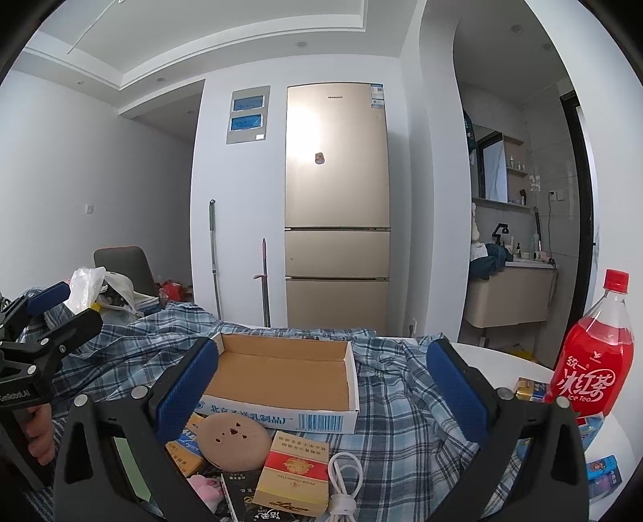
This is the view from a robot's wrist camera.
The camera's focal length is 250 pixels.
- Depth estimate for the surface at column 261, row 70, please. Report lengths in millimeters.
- It's 1528 millimeters away.
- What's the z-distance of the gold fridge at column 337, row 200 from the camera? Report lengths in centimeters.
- 116.5 centimeters or so.
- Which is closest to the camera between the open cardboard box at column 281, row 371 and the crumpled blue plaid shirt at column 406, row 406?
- The crumpled blue plaid shirt is the nearer one.
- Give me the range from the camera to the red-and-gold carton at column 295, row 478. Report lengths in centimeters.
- Around 14.7 centimeters.
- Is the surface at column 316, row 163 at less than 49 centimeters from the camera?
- nope
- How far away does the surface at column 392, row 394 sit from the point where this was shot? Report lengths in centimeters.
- Approximately 30.5 centimeters.
